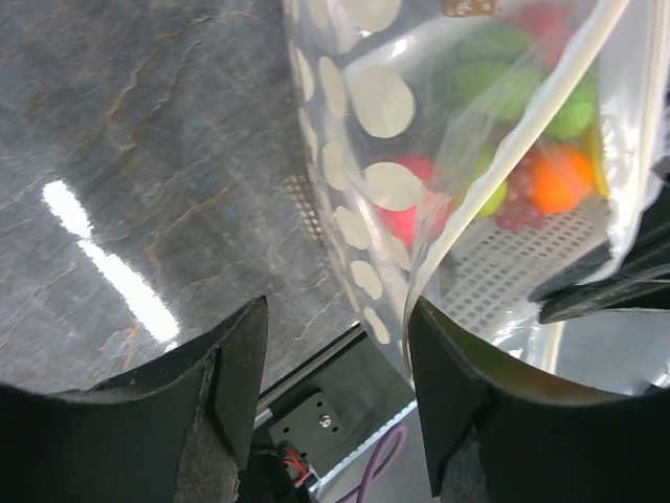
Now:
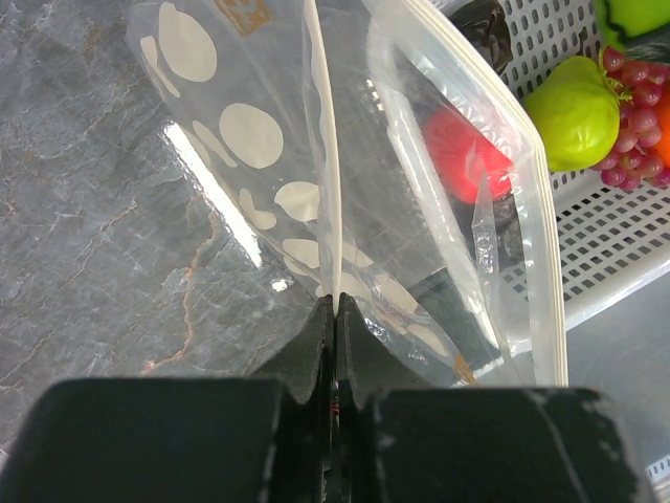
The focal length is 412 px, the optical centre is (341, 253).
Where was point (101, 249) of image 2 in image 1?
[30, 317]
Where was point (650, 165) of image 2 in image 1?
[529, 211]
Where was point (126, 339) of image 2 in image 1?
hidden
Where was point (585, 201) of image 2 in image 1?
[484, 243]
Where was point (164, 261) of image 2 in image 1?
[105, 324]
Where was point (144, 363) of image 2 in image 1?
hidden
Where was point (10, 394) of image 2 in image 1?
out of view
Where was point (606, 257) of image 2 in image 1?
[509, 287]
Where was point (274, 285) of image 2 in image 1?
hidden
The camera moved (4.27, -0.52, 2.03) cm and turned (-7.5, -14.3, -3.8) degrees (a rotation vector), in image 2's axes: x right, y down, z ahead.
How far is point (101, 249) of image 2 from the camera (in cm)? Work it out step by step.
Match in image 1: (30, 317)
Lens distortion: small
Corrected for the turn = (30, 317) rotated by (7.5, 14.3, 3.8) degrees = (169, 243)
Parallax in x = 169 - 101 = 68 px
Pixels from centre = 169 - 341 = -172 px
Depth = (focal length × move right - pixels from centre × move ahead) / parallax = (412 × 4.27 - (-172) × 2.03) / 68 = (1759.24 - (-349.16)) / 68 = 2108.4 / 68 = 31.0 cm
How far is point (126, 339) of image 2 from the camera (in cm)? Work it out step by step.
Match in image 1: hidden, so can't triangulate
Depth by eye ≈ 34.4 cm
